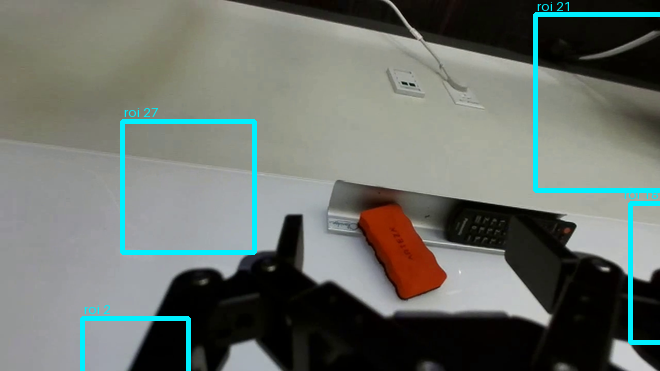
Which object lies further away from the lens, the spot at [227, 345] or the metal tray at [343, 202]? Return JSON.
{"result": "metal tray at [343, 202]"}
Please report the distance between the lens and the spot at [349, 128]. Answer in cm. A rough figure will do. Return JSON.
{"result_cm": 67}
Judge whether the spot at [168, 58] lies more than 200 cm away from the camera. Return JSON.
{"result": false}
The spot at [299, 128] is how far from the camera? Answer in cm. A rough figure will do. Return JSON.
{"result_cm": 64}
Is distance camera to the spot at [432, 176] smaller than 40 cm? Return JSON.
{"result": false}
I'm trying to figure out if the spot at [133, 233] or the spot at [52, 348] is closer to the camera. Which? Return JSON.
{"result": "spot at [52, 348]"}
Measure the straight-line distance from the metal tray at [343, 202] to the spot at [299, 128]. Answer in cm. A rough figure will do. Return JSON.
{"result_cm": 22}
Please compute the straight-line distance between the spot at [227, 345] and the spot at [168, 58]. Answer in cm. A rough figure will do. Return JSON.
{"result_cm": 73}
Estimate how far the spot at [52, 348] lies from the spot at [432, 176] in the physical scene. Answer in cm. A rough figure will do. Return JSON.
{"result_cm": 52}
